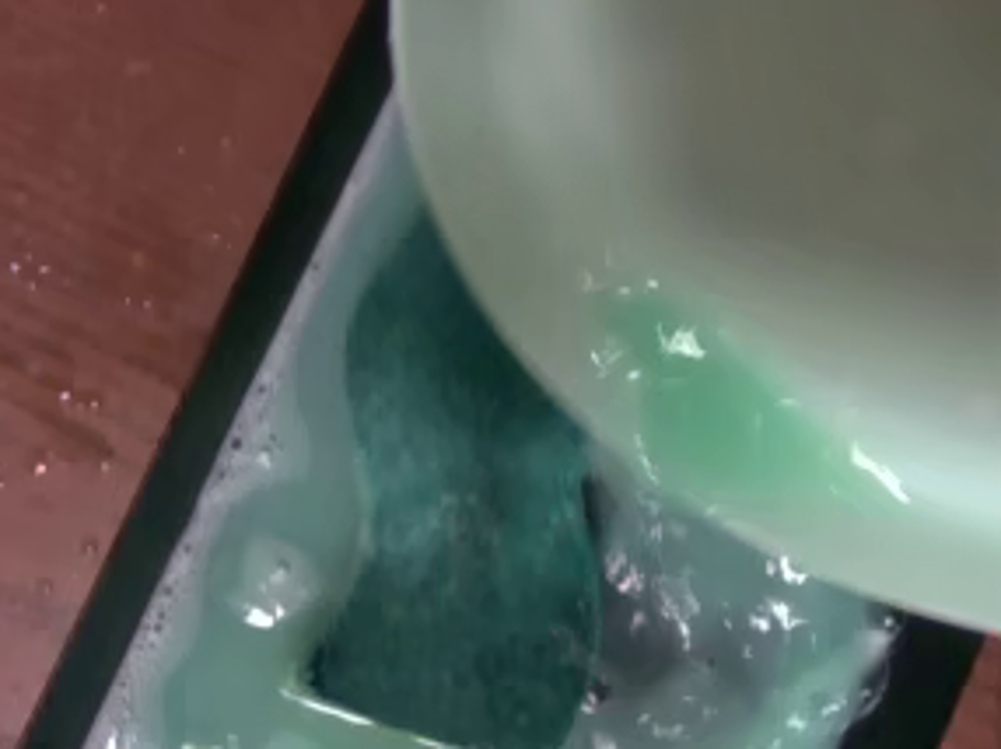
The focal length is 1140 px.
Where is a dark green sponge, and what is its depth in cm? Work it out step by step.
Pixel: (474, 547)
Edges: (368, 477), (591, 505)
Size in pixels = sqrt((591 - 368)^2 + (505 - 477)^2) = 225 px
True size: about 5.5 cm
Distance = focal length * true size / size in pixels = 1140 * 5.5 / 225 = 27.9 cm
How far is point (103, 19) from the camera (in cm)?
27.5
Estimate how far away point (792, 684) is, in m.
0.291
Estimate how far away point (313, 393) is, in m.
0.273
